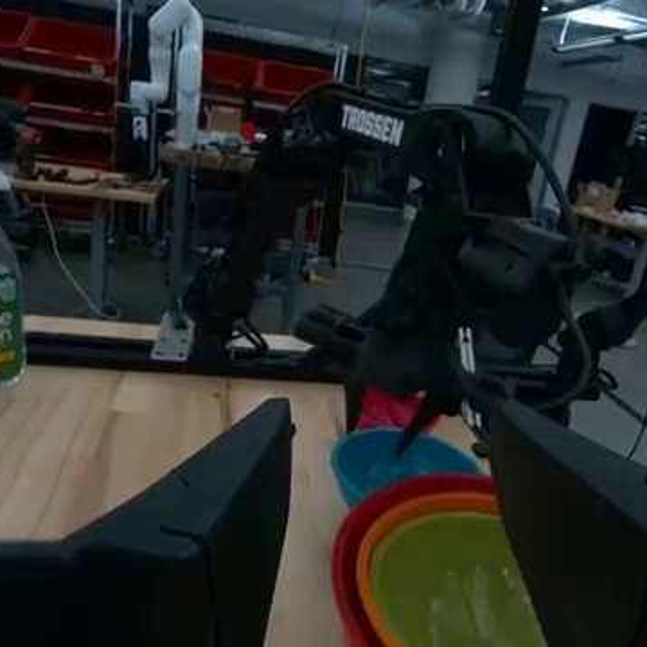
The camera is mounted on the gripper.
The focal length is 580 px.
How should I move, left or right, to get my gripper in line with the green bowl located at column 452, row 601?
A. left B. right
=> B. right
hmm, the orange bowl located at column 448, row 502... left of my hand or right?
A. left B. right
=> B. right
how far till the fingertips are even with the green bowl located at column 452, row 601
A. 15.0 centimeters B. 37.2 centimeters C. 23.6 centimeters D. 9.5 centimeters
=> C. 23.6 centimeters
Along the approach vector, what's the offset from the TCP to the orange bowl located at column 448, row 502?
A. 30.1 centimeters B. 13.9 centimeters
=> A. 30.1 centimeters
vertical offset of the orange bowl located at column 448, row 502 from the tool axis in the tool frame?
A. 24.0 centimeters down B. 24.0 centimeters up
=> A. 24.0 centimeters down
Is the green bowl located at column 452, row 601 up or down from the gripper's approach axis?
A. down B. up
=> A. down
